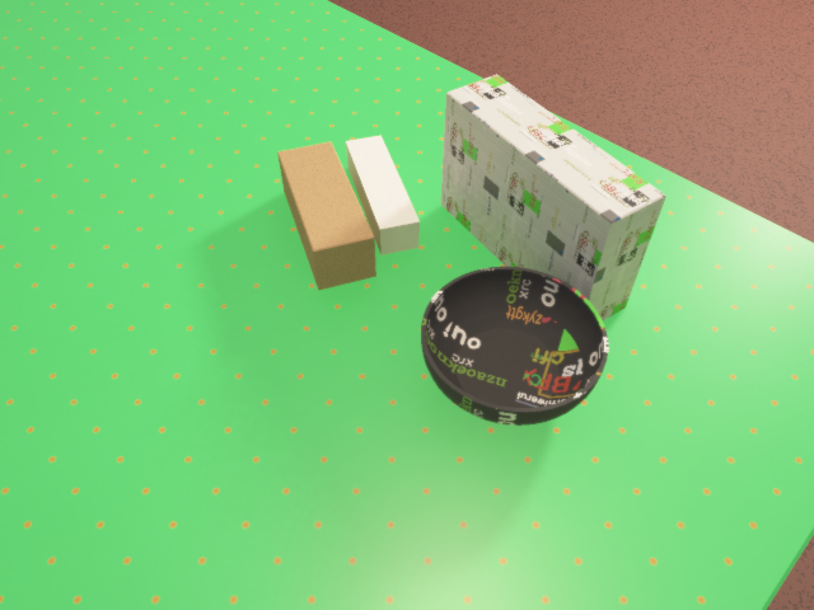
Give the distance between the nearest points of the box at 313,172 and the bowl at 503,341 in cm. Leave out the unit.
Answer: 6.2
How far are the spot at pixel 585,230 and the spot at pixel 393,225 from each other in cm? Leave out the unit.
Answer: 13.7
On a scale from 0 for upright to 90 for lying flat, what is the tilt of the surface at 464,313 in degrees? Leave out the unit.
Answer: 40
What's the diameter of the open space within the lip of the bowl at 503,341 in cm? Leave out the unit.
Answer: 10.0
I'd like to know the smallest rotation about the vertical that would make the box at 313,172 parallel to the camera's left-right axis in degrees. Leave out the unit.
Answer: 71
